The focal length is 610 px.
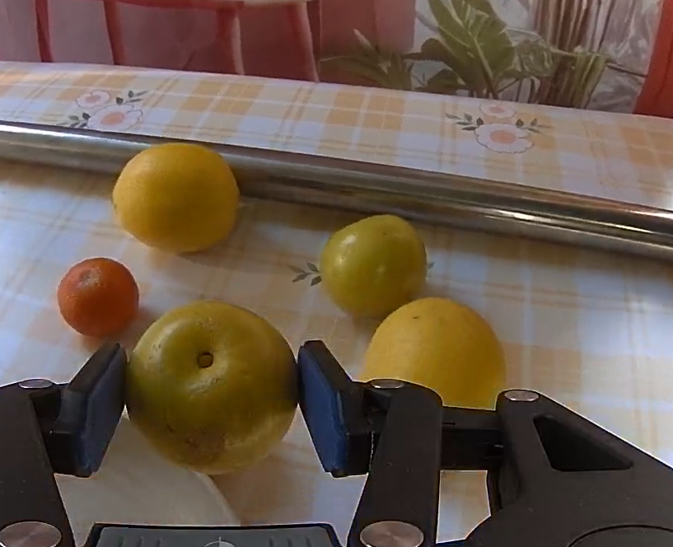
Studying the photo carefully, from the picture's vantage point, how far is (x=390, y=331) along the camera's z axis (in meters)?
0.226

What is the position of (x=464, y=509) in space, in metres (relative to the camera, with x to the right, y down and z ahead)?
(0.050, 0.088, 0.217)

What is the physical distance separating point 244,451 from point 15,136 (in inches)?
12.37

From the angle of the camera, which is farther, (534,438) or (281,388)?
(281,388)

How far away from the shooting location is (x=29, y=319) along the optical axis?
0.921ft

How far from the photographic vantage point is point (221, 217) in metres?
0.298

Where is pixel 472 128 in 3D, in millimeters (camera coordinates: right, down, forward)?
(94, -95, 404)

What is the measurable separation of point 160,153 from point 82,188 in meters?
0.090

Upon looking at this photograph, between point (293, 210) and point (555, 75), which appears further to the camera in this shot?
point (555, 75)

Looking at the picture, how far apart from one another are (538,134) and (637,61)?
31.9 cm

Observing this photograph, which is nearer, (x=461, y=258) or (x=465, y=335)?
(x=465, y=335)

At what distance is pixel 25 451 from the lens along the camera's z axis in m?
0.072

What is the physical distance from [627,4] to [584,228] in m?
0.415

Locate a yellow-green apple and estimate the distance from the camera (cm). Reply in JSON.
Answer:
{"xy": [212, 387], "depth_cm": 12.5}

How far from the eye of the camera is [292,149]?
38.3cm

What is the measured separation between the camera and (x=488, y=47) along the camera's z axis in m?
0.666

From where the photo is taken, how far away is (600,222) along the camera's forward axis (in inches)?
11.96

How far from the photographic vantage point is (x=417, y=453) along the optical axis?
81 millimetres
